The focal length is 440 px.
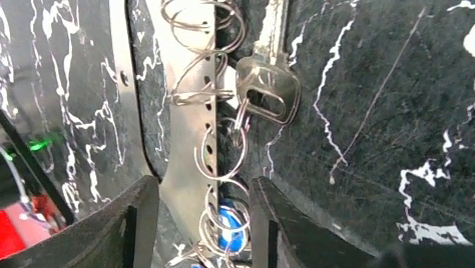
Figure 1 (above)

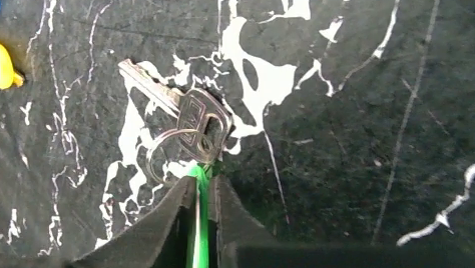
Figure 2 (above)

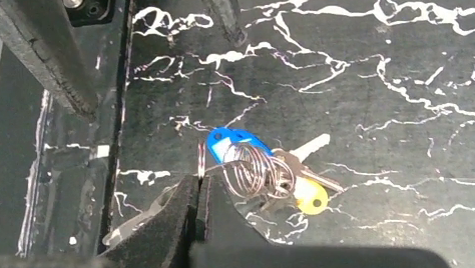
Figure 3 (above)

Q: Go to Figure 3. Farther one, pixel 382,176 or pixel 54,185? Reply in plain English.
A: That's pixel 54,185.
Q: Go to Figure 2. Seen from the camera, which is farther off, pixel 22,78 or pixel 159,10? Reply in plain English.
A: I think pixel 22,78.
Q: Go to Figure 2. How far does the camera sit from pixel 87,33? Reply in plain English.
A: It's roughly 17.2 centimetres from the lens.
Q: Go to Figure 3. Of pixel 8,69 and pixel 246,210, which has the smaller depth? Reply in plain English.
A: Pixel 246,210 is closer.
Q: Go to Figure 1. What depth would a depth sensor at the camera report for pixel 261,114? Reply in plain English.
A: I'd say 14.4 centimetres.
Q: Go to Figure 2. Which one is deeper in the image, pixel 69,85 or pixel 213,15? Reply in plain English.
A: Pixel 69,85 is deeper.
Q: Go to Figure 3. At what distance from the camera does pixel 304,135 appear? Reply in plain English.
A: 32.0 centimetres from the camera.
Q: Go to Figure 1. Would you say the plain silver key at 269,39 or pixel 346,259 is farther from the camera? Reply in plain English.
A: the plain silver key at 269,39
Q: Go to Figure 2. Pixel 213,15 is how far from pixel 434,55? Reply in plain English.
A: Straight line: 6.4 centimetres.
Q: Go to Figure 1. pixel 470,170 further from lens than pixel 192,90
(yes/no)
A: No
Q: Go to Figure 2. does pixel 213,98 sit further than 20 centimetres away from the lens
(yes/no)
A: No
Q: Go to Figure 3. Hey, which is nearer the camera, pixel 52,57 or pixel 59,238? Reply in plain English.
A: It looks like pixel 52,57 is nearer.
